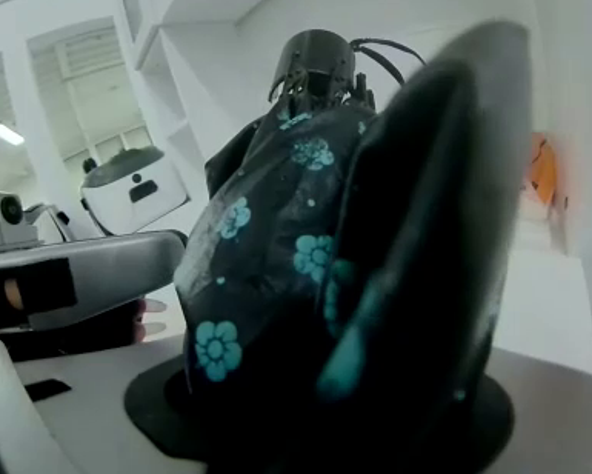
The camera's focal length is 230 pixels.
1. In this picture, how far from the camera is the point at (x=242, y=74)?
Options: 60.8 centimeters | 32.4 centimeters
60.8 centimeters
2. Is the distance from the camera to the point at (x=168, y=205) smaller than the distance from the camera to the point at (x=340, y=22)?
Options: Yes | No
No
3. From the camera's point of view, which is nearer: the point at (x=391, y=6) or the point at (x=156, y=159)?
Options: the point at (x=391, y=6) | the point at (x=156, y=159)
the point at (x=391, y=6)
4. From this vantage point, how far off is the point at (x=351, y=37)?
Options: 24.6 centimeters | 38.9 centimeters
38.9 centimeters
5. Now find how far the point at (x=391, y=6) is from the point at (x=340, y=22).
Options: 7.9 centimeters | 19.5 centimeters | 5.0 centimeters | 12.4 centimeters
12.4 centimeters
